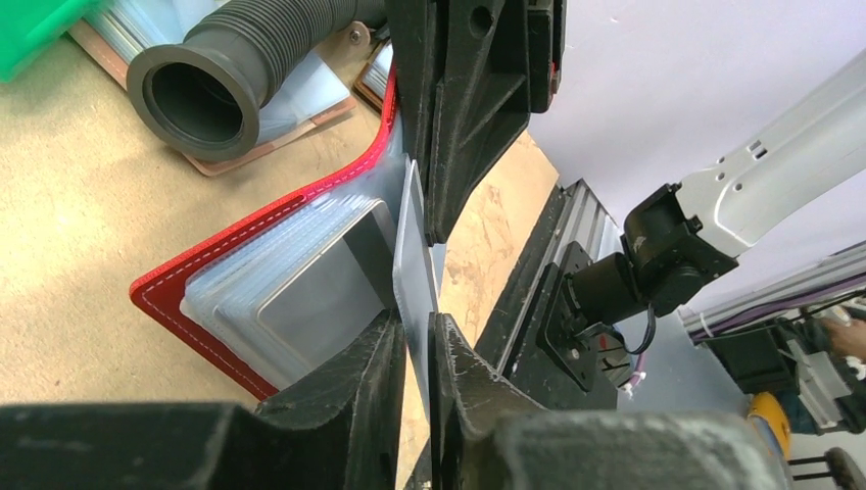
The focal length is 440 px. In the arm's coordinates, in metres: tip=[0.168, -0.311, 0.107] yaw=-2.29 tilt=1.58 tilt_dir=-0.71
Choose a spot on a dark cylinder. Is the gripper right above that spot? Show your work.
Dark cylinder: pixel (239, 66)
Going straight down, the gripper lands at: (284, 409)
Gap right in the image: about -0.086 m
Gap up in the image: about 0.108 m
Image right, in the arm's axes = (cos(yaw), sin(yaw)) = (cos(-2.29), sin(-2.29)) = (-0.659, -0.752)
Image up, in the arm's axes = (-sin(yaw), cos(yaw)) = (0.752, -0.659)
Move = gap right * image right + gap up * image up = -0.086 * (-0.659, -0.752) + 0.108 * (0.752, -0.659) = (0.138, -0.007) m
New position = tip + move = (0.168, -0.311) + (0.138, -0.007) = (0.306, -0.318) m
Distance to move = sqrt(0.138^2 + (-0.007)^2) = 0.138 m
Lined up (within 0.02 m)? 0.138 >= 0.02, so no
